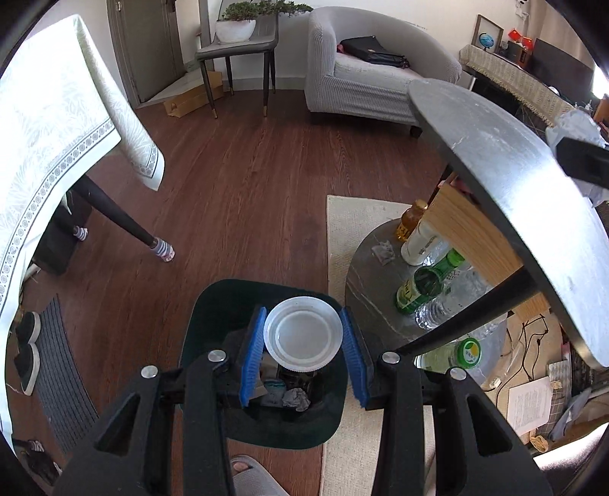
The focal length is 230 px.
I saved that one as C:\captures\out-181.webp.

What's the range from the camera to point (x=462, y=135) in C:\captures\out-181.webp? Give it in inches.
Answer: ~6 in
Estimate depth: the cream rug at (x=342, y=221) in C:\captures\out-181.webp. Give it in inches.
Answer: ~30 in
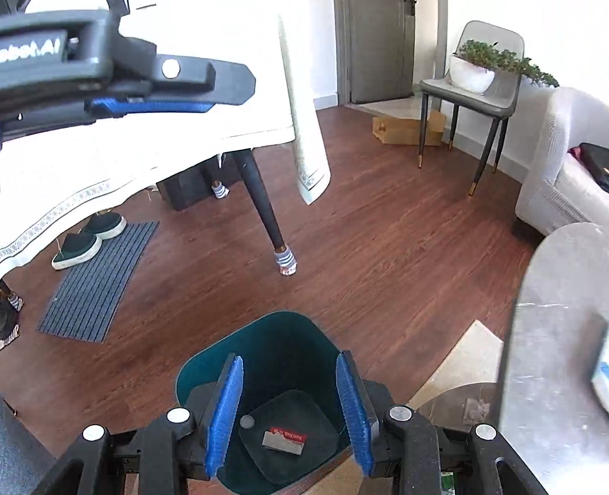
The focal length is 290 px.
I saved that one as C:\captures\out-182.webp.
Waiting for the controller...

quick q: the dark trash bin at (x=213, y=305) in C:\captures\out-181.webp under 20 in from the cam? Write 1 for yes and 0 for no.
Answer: 1
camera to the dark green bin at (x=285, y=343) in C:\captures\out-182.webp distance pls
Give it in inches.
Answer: ~18 in
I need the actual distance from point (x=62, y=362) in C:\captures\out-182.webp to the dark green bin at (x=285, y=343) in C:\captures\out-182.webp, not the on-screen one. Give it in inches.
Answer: ~30 in
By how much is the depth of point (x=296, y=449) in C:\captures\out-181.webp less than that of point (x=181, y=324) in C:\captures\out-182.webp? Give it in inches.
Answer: 21 in
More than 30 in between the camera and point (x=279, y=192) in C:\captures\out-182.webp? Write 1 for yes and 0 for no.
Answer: 1
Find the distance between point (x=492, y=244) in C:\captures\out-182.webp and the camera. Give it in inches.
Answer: ~37 in
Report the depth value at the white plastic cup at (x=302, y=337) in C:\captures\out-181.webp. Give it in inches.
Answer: ~5 in
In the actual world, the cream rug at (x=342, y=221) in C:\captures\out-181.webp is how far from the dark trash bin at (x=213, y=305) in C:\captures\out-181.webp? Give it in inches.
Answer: ~21 in
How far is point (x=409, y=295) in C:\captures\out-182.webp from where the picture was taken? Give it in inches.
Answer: ~31 in
